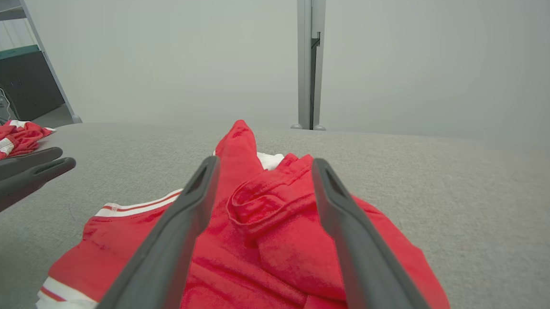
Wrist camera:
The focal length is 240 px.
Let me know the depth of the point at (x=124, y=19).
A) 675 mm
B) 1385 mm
A) 675 mm
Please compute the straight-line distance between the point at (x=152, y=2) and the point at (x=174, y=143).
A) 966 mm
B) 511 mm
B) 511 mm
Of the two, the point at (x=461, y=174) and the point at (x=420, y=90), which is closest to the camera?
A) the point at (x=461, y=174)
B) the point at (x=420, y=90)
A) the point at (x=461, y=174)
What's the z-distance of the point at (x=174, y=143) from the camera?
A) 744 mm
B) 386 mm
B) 386 mm
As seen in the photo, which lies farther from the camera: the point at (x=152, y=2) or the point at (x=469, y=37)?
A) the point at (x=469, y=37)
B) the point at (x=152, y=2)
B) the point at (x=152, y=2)
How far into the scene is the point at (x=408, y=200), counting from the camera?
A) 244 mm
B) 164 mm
A) 244 mm
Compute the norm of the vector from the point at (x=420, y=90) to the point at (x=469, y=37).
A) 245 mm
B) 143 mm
B) 143 mm
